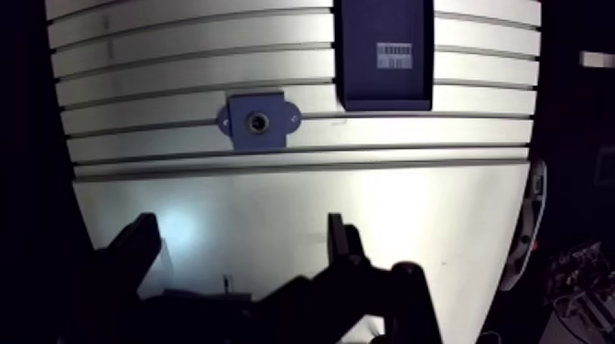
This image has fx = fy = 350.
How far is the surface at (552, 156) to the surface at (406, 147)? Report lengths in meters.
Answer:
1.547 m
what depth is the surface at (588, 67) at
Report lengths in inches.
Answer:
52.0 in
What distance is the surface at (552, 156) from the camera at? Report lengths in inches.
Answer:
60.2 in
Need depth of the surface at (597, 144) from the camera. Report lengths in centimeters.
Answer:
149.5 cm
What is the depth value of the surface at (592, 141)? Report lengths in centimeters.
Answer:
148.9 cm
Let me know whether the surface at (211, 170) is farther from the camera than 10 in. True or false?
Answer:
true
